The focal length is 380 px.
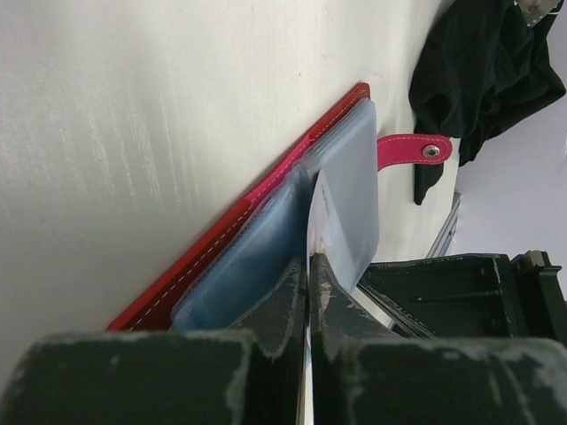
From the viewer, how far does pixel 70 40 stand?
2.92 inches

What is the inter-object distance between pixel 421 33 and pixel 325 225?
0.17m

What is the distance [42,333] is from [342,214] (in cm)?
12.6

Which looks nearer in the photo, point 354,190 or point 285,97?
point 285,97

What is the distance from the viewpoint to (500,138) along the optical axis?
555 mm

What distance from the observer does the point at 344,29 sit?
0.536 ft

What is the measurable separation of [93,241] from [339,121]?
4.59 inches

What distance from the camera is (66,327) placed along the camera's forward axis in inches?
3.37

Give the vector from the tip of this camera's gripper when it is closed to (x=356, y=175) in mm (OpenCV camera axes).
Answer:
(26, -37, 35)

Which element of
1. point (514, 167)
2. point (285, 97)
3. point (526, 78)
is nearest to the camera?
point (285, 97)

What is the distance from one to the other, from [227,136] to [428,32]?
0.23m

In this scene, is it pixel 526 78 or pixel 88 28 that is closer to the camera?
pixel 88 28

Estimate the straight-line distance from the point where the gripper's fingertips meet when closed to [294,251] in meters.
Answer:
0.007

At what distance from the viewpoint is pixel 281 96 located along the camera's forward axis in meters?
0.14

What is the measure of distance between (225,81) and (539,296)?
7.43 inches

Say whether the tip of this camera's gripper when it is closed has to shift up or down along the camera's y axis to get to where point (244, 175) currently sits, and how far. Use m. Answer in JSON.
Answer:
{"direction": "up", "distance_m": 0.031}

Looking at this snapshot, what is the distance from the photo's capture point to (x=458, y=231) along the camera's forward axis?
0.66 meters

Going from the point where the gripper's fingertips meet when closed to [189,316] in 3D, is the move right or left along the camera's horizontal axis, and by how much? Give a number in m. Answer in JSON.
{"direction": "left", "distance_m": 0.035}

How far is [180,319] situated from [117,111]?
0.05m

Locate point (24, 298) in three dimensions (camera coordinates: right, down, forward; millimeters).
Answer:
(-50, 17, 77)

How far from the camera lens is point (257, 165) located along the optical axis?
132mm

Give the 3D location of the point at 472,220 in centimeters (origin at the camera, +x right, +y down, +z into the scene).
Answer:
(32.8, 1.3, 63.7)

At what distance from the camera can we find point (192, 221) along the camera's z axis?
0.11 meters

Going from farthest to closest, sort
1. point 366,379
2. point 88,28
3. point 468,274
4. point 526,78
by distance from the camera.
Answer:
point 526,78, point 468,274, point 88,28, point 366,379

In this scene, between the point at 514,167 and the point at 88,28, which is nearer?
the point at 88,28

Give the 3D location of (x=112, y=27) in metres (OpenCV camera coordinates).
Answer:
(-0.035, -0.038, 0.080)

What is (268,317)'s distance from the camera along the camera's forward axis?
0.09 m
